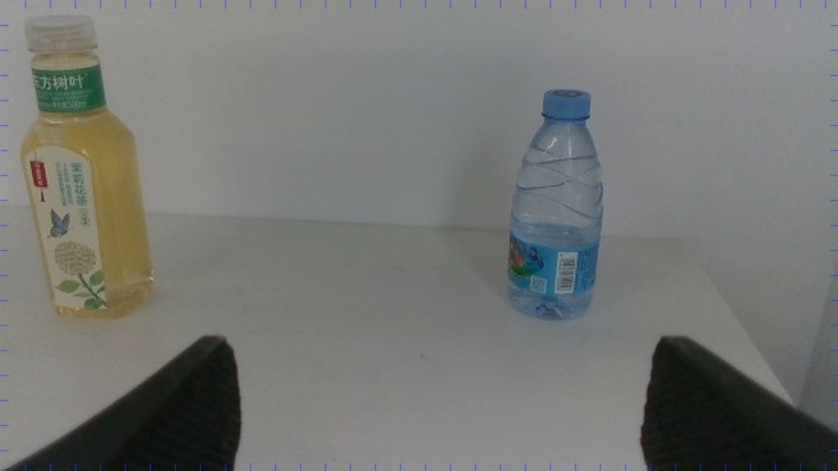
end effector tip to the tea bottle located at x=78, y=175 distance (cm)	39.6
